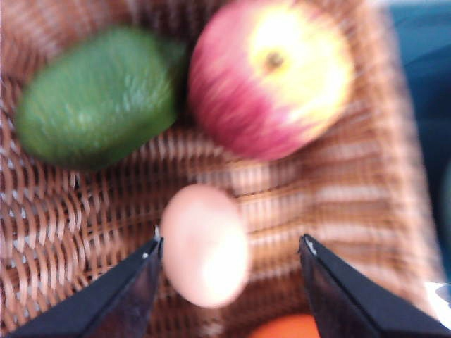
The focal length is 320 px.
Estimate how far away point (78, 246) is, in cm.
17.1
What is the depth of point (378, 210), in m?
0.155
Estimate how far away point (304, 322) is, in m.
0.162
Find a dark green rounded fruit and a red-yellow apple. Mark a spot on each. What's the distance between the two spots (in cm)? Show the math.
Dark green rounded fruit: at (108, 95), depth ≈ 13.0 cm
Red-yellow apple: at (271, 68), depth ≈ 12.3 cm
Difference in the image plane ≈ 6.6 cm
Depth difference = 13.0 - 12.3 = 0.7 cm
Distance = √(difference in the image plane² + depth difference²) = √(6.6² + 0.7²) = 6.6 cm
